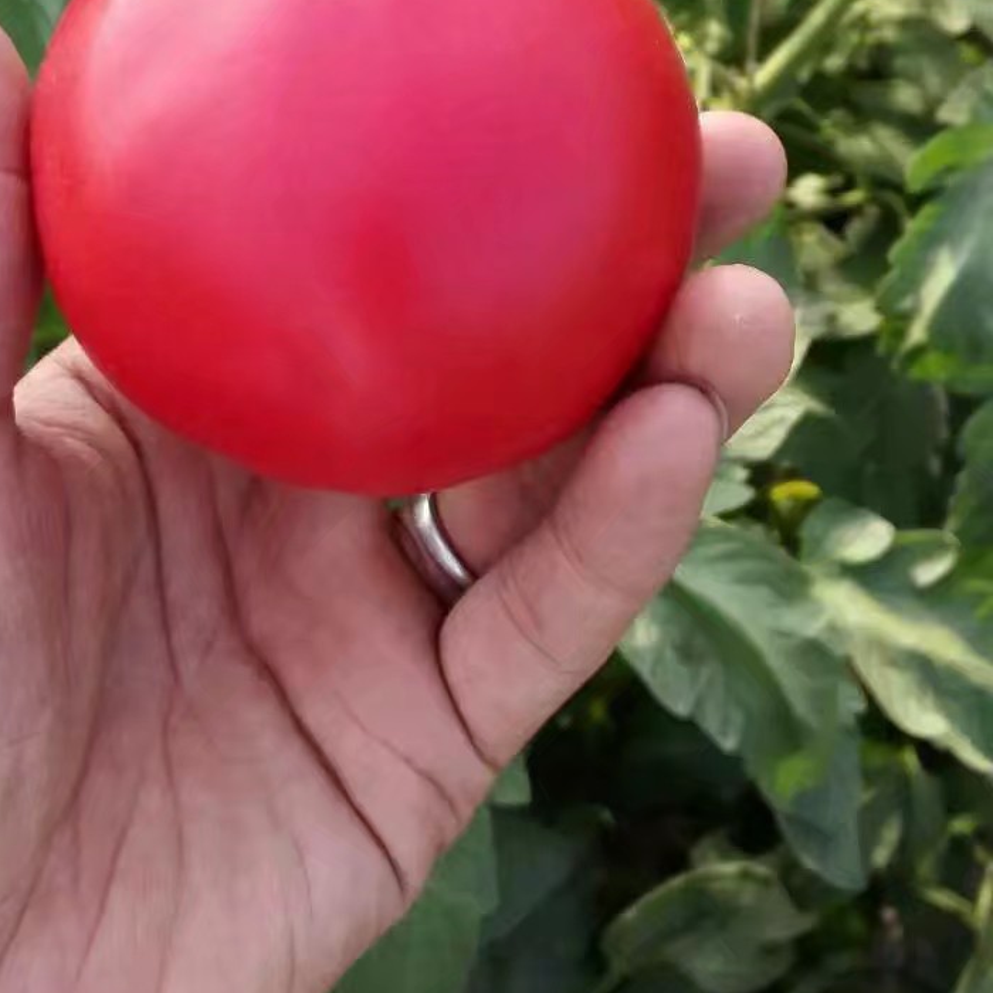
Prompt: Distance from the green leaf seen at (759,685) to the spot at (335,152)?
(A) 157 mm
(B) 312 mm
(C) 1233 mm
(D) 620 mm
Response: A

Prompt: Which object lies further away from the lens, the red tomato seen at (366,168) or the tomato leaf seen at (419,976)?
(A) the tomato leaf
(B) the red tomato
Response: A

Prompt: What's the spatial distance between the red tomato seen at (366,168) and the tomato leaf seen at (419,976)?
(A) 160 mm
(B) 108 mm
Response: A

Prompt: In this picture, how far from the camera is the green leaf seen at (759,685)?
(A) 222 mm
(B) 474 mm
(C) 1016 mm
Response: B

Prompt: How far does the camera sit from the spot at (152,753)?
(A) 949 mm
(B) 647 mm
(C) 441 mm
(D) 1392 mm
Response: C

